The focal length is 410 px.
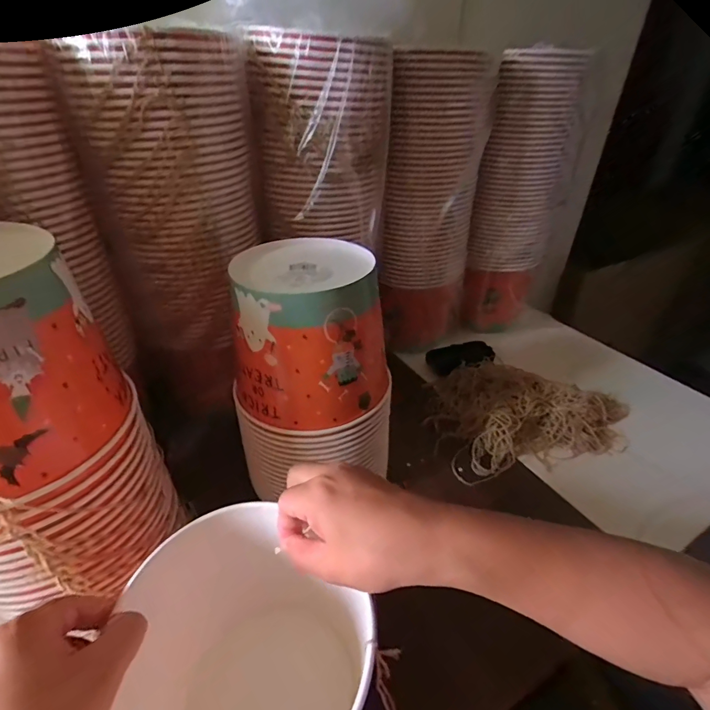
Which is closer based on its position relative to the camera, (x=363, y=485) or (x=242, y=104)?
(x=363, y=485)

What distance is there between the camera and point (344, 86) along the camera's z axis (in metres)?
0.41

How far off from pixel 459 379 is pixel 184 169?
44.9 cm

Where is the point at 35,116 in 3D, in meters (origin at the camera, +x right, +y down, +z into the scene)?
(-0.261, -0.195, 0.338)

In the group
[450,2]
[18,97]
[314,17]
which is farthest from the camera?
[450,2]

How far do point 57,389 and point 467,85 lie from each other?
19.47 inches

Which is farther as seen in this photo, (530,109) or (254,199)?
(530,109)

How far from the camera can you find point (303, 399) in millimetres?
366

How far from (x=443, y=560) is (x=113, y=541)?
25.7 cm

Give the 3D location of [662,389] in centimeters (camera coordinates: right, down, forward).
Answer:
(57.2, 6.5, 77.2)

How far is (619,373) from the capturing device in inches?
31.35

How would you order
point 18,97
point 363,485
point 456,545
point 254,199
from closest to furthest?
point 456,545 → point 363,485 → point 18,97 → point 254,199

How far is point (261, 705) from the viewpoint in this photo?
33.0cm

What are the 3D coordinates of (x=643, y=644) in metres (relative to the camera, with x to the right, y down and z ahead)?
(0.170, 0.171, 0.244)

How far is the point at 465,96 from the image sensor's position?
0.47 meters

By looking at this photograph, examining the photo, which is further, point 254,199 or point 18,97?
point 254,199

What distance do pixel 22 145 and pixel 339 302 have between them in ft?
0.93

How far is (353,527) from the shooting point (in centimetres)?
24.8

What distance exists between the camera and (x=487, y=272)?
70.4cm

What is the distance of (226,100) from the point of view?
0.40m

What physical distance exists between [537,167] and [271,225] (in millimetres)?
380

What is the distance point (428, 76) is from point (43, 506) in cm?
54.0

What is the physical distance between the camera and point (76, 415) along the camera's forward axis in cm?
27.8
